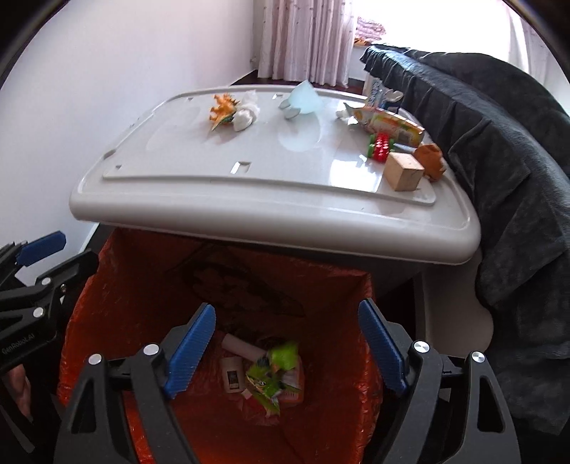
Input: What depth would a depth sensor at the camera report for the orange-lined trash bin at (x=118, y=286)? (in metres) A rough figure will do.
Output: 0.25 m
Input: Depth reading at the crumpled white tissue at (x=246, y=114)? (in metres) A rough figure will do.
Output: 0.30 m
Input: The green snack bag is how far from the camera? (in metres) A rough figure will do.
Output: 0.38 m
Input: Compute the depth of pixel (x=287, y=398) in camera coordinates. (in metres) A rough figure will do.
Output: 0.36 m
